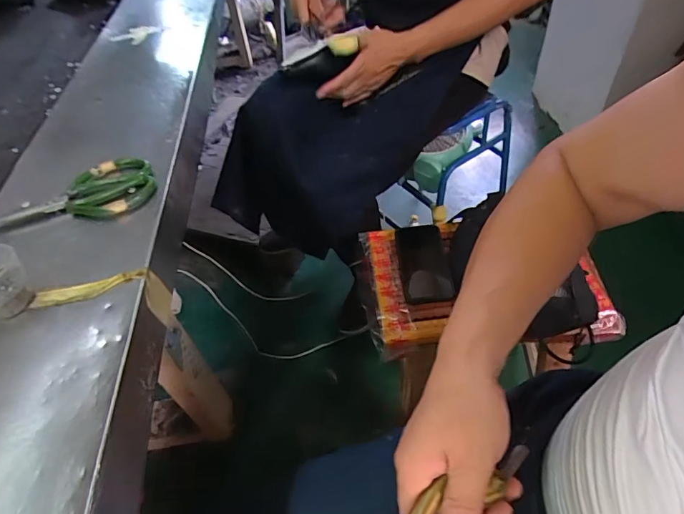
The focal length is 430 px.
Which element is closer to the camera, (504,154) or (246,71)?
(504,154)

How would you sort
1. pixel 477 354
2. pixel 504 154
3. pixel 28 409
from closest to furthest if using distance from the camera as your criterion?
pixel 477 354 < pixel 28 409 < pixel 504 154

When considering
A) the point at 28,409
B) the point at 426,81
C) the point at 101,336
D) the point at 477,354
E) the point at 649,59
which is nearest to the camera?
the point at 477,354

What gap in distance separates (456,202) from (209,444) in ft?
3.31

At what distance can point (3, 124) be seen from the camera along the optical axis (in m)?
0.79

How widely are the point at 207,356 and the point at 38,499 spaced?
85.9 cm

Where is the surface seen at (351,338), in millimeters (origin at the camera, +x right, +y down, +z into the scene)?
(27, 214, 1103)

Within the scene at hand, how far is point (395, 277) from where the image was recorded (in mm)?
706

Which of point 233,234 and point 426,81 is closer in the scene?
point 426,81

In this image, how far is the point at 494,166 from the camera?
1386 mm

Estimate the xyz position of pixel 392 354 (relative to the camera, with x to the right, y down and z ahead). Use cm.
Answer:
(7.9, 15.2, 65.7)

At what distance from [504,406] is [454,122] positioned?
2.465 feet

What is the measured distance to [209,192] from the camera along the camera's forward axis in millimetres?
1534

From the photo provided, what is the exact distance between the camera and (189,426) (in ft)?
2.93

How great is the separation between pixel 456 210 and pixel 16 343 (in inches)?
48.60

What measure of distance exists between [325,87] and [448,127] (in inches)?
10.91

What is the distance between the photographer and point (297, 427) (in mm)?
986

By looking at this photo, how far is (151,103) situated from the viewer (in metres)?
0.76

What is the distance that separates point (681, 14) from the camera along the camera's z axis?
1131mm

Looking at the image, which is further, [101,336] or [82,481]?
[101,336]

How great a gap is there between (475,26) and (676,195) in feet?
1.98

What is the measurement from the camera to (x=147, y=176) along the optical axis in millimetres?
554

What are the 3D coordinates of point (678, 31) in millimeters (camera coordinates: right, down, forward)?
(880, -582, 1167)
